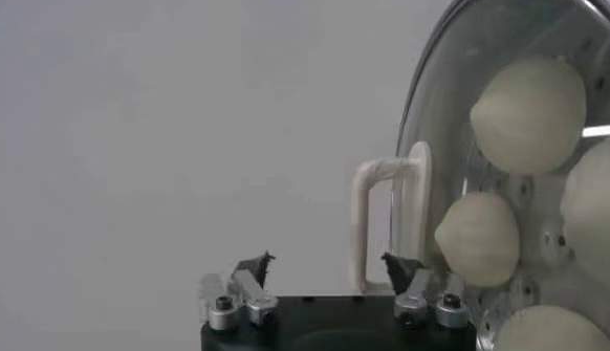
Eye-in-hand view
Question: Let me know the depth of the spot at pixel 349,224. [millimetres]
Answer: It's roughly 534 millimetres from the lens.

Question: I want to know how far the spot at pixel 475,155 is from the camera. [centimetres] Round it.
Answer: The spot at pixel 475,155 sits about 28 centimetres away.

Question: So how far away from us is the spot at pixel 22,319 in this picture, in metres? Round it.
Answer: That's 0.50 metres.

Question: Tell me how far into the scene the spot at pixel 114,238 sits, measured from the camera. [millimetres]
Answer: 516 millimetres, roughly.

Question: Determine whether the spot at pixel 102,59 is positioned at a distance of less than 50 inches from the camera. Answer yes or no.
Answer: yes

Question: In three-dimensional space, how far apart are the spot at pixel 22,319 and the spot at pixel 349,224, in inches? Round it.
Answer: Estimated: 20 inches.

